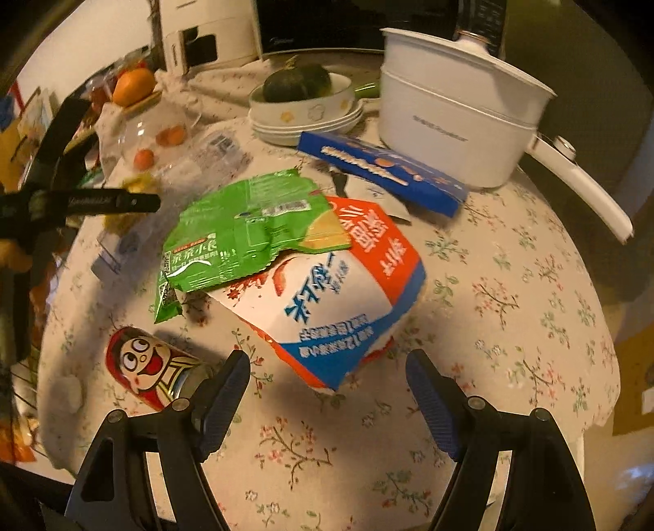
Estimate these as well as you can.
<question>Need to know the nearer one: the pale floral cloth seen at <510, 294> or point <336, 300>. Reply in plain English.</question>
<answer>Pretty sure it's point <336, 300>.</answer>
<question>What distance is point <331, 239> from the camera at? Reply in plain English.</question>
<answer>About 15.3 centimetres from the camera.</answer>
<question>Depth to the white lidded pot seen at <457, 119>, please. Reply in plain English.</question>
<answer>19.2 centimetres, roughly.</answer>
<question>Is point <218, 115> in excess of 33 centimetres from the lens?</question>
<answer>yes</answer>
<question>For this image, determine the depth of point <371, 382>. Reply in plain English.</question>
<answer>Roughly 17.2 centimetres.</answer>
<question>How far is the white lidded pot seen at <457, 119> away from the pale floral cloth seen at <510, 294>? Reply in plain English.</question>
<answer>About 18.8 centimetres.</answer>
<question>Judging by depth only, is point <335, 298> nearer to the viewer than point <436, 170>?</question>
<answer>yes</answer>
